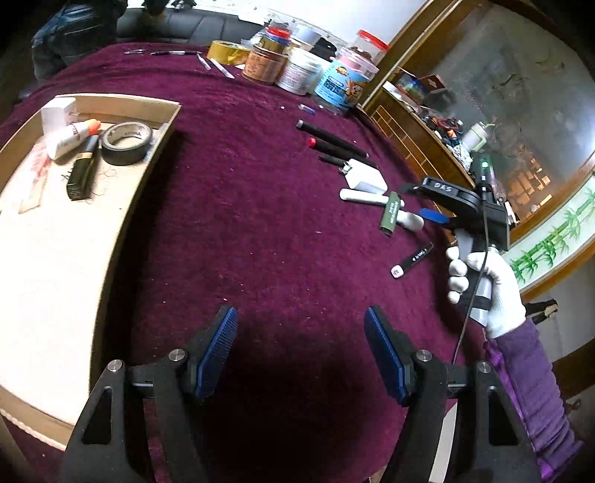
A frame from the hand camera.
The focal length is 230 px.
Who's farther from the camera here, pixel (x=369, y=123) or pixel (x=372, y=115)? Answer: pixel (x=372, y=115)
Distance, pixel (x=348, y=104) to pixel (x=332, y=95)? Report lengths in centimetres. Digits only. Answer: 4.8
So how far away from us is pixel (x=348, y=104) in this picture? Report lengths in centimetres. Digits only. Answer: 44.8
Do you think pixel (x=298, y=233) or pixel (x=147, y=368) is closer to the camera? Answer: pixel (x=147, y=368)
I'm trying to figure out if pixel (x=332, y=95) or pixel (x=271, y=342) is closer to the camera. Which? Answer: pixel (x=271, y=342)
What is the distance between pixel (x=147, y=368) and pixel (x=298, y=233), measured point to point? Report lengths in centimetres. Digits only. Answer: 17.7
